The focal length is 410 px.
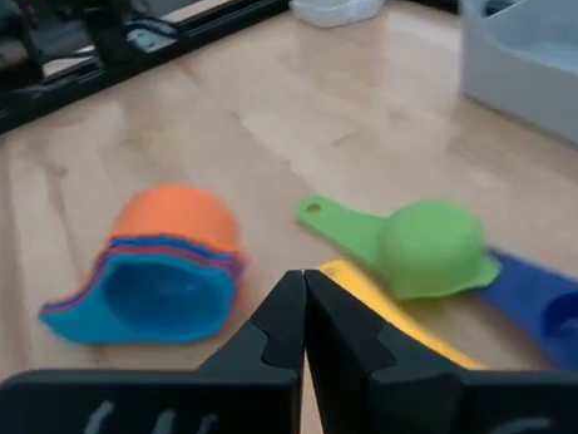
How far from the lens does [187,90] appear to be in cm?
46.7

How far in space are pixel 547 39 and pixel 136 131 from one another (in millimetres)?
417

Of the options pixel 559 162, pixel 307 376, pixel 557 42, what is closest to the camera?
pixel 307 376

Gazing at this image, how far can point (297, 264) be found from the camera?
0.27 meters

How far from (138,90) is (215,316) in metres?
0.36

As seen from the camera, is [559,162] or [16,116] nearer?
[559,162]

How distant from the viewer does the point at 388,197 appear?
0.996 ft

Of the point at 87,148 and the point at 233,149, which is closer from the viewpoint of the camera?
the point at 233,149

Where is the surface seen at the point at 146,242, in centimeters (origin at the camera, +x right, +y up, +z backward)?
(-7.3, -1.3, -20.1)

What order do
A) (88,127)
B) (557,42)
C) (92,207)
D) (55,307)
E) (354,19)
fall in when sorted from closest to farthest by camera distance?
(55,307), (92,207), (557,42), (88,127), (354,19)

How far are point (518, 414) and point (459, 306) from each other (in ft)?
0.71

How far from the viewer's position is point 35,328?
0.885 feet

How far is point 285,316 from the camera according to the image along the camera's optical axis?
77 mm

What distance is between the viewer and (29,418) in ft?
0.12

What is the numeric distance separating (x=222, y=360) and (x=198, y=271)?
150 mm

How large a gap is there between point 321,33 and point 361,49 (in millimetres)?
73

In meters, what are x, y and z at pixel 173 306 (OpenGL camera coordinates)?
(-0.071, -0.055, -0.243)

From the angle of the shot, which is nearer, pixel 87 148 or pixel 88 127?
pixel 87 148

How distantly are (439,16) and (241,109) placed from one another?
264 mm

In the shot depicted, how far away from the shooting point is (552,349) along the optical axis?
0.20 metres

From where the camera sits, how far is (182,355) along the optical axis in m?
0.24

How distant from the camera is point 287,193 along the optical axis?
1.060 ft

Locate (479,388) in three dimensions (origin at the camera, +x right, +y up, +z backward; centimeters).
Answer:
(1.6, -1.5, -3.6)
